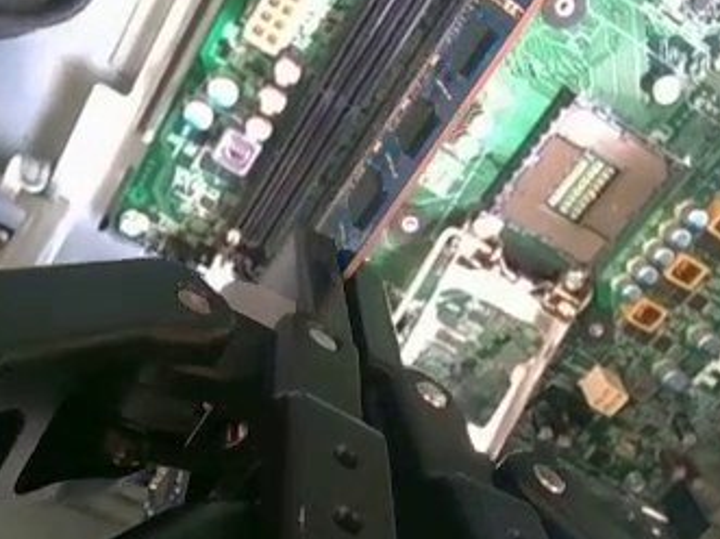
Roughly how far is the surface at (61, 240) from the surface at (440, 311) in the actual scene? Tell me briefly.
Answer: About 124mm.
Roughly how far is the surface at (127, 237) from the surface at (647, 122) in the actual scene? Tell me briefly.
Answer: About 159mm.
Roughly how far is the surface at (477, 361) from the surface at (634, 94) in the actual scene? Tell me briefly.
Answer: About 98mm.
